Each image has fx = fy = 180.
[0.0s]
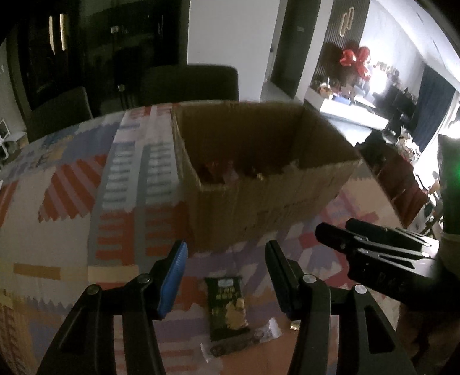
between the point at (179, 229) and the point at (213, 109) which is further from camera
point at (179, 229)
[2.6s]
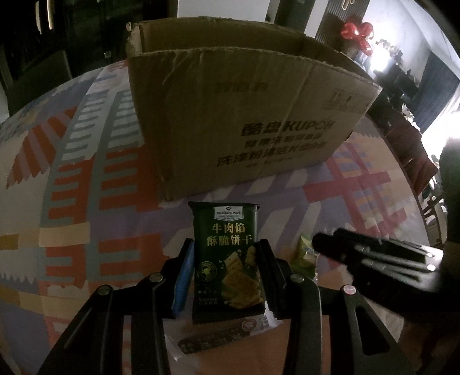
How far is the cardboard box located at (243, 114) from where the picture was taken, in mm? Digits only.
112
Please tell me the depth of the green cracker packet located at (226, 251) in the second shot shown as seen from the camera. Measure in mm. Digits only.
114
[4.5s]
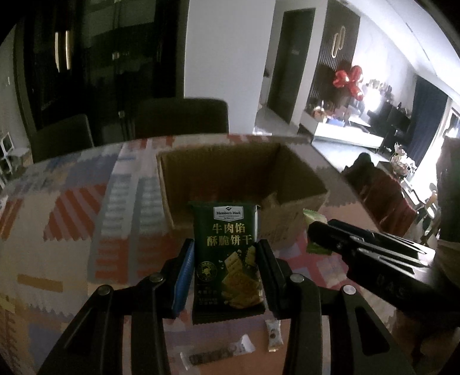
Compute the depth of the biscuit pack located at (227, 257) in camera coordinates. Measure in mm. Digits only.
111
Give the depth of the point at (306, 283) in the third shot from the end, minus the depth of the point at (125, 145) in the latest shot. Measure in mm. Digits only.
-486
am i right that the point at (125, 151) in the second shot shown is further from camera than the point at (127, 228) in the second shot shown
Yes.
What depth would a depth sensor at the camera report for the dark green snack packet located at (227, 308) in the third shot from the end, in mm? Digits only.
200
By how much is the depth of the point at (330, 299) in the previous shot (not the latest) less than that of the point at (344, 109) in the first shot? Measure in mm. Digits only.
2006
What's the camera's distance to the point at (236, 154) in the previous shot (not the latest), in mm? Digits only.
150
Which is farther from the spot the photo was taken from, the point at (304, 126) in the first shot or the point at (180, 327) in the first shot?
point at (304, 126) in the first shot
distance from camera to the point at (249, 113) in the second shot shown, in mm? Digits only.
113
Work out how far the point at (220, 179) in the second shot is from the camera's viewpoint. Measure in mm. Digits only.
181
